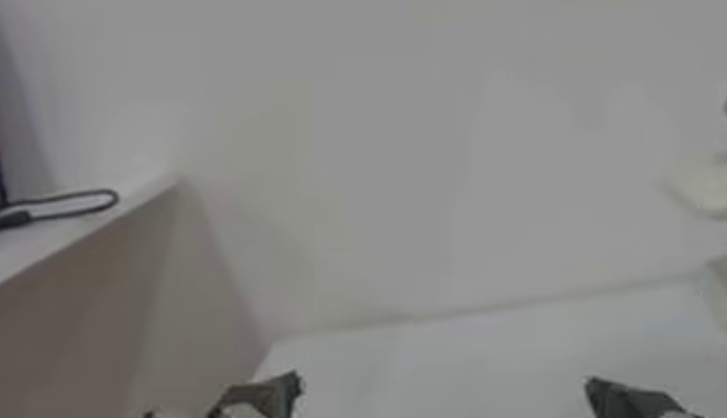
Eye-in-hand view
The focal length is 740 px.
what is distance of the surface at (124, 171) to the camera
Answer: Maybe 80.4 cm.
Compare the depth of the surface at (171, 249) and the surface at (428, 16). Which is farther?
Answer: Looks like the surface at (171, 249).
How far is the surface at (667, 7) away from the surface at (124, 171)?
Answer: Approximately 57.2 cm.
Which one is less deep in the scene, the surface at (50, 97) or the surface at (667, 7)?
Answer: I'd say the surface at (667, 7).
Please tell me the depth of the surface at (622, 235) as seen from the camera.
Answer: Roughly 71.1 cm.
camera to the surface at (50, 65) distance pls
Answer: 79.4 cm.
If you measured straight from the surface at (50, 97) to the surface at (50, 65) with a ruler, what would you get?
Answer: The distance is about 3.3 cm.
